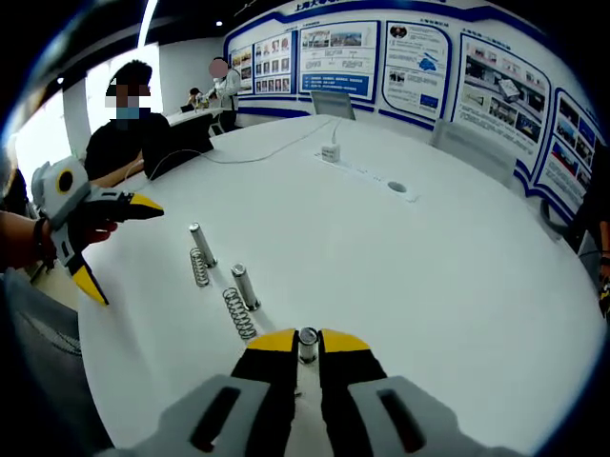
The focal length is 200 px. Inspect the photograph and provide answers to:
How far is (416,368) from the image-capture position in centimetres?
13.2

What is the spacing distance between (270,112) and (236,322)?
3.49 m

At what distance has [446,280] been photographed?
0.672ft

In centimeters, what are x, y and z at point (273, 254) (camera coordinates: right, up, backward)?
(-4.2, -2.3, -23.1)

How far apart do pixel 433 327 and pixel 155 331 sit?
0.28 m

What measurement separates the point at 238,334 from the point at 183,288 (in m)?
0.09

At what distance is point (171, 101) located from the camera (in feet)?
8.61

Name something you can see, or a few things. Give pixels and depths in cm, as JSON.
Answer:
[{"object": "end pin", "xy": [307, 337], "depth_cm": 10.8}]

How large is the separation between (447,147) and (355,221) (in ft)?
2.52

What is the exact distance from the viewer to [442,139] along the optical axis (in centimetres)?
67.5

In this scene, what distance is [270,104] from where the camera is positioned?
278.4 centimetres

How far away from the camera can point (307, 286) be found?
0.20 meters

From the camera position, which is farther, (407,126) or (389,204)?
(407,126)

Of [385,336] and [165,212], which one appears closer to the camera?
[385,336]

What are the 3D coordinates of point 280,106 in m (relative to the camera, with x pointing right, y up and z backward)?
(-0.440, 2.016, -2.657)

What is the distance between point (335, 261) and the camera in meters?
0.23

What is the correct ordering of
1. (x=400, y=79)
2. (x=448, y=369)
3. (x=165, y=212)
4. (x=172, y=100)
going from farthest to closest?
1. (x=172, y=100)
2. (x=400, y=79)
3. (x=165, y=212)
4. (x=448, y=369)

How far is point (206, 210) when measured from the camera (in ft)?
0.97
